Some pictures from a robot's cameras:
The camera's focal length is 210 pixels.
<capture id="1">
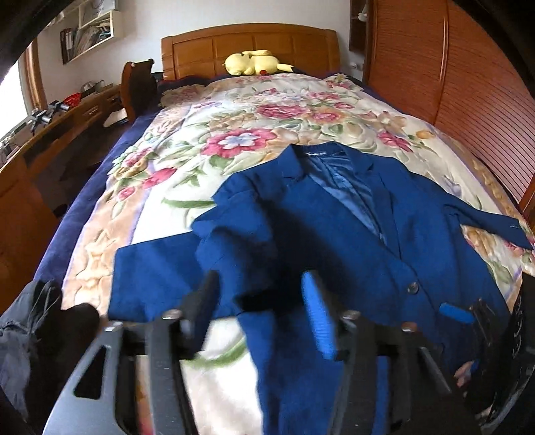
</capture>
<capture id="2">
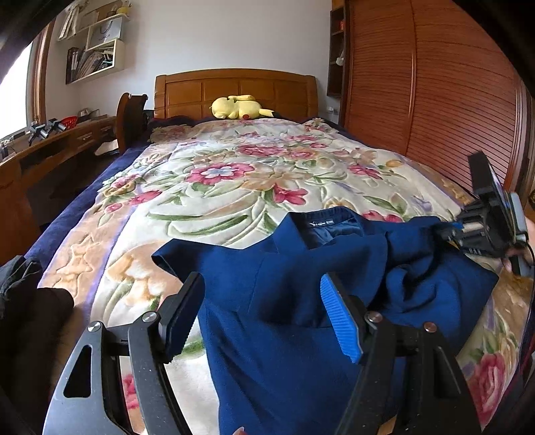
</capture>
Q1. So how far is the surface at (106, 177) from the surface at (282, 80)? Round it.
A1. 156 cm

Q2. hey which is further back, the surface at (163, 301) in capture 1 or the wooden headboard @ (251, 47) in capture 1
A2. the wooden headboard @ (251, 47) in capture 1

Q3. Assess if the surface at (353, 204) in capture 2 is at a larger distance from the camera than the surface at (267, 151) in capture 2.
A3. no

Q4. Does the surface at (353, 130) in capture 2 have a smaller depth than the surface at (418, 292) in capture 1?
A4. no

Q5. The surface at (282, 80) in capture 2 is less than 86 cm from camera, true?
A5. no

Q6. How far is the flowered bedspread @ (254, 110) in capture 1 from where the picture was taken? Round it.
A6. 73 cm

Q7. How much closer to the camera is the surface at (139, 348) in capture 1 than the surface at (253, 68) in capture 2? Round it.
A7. 134 cm

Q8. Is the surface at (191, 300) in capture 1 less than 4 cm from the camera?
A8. no

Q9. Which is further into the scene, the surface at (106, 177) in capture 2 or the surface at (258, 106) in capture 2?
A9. the surface at (258, 106) in capture 2

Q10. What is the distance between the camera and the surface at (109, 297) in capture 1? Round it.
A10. 23 cm

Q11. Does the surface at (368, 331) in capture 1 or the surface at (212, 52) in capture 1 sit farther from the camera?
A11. the surface at (212, 52) in capture 1

